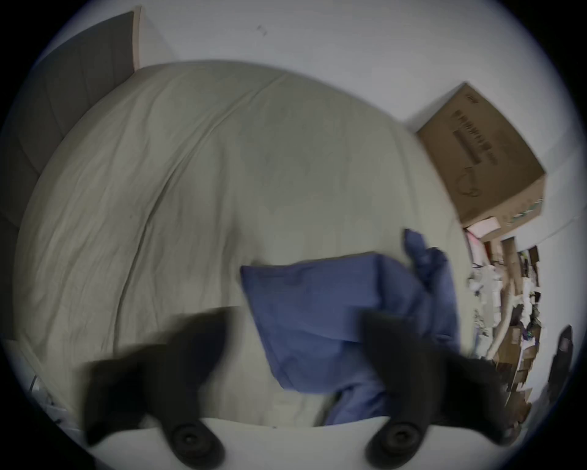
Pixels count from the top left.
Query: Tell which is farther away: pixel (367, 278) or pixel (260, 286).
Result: Pixel (367, 278).
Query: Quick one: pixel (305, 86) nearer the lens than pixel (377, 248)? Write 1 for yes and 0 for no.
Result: 0
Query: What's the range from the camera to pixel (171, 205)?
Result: 189 mm.
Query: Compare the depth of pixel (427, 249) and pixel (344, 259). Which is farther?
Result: Pixel (427, 249).
